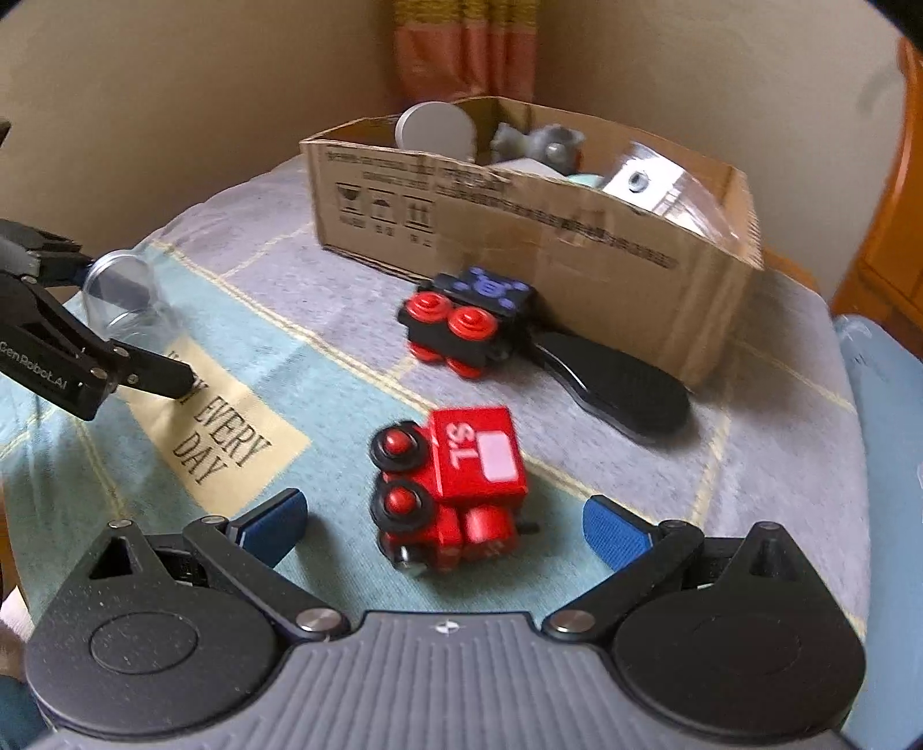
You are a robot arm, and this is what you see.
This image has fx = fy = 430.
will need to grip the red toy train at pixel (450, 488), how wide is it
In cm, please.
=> Close to 4.9cm.
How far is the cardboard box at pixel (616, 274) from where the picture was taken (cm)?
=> I'd estimate 17.3cm.
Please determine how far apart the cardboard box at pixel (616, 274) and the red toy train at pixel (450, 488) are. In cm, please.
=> I get 11.8cm.
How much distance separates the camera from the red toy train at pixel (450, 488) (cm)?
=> 12.9cm from the camera.
